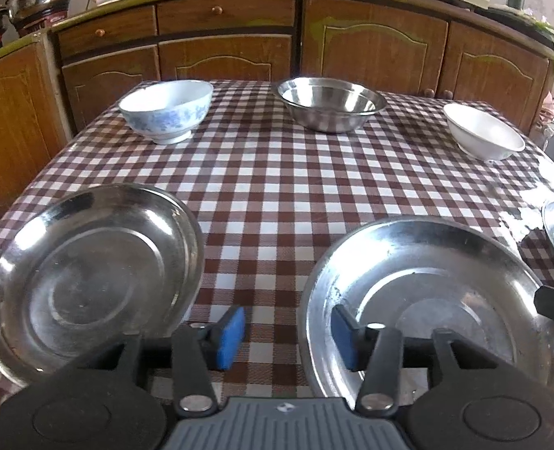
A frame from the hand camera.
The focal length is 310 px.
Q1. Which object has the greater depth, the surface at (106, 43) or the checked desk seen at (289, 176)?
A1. The surface at (106, 43)

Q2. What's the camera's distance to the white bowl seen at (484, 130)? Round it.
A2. 0.43m

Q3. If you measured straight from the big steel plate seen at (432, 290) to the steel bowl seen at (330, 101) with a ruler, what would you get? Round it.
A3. 0.35m

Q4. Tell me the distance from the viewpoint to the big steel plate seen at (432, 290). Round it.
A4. 0.22m

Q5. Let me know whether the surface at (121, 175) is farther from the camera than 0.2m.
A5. Yes

